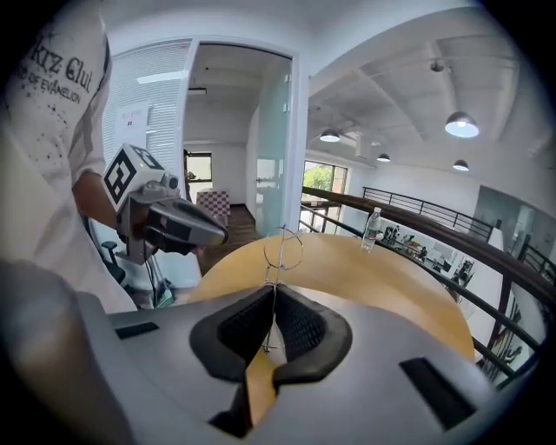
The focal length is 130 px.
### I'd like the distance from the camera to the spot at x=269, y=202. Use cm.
189.0 centimeters

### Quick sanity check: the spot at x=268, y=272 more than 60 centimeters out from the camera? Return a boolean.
false

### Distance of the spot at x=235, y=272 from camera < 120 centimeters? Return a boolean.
true

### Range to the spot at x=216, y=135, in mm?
3699 millimeters

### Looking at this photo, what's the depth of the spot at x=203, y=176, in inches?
171.8 inches

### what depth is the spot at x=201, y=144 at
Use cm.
381.6 centimeters

